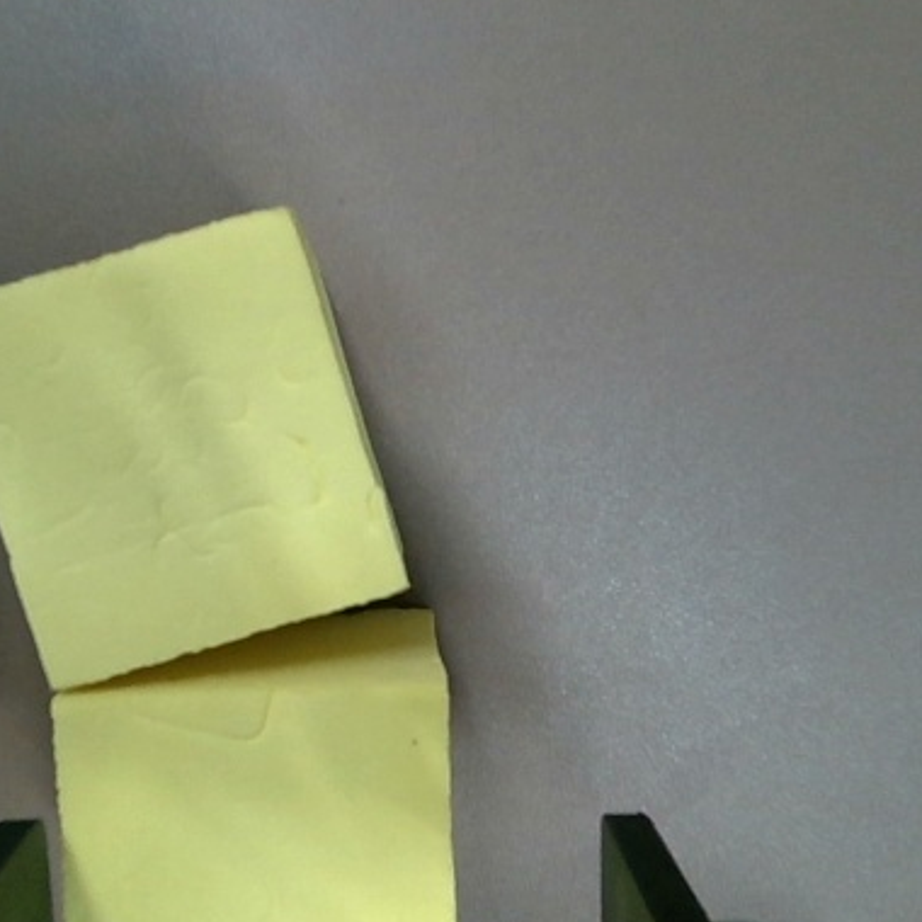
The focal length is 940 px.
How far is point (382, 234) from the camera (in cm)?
19.8
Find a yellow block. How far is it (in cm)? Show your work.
Position in the image: (255, 784)
Endpoints: (63, 841), (446, 826)
Size in pixels = √((446 − 63)² + (841 − 826)²) = 383 px
Physical size ≈ 5.9 cm
Depth = focal length × physical size / size in pixels = 940 × 5.9 / 383 = 14.5 cm
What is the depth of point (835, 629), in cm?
20.6
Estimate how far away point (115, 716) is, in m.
0.142
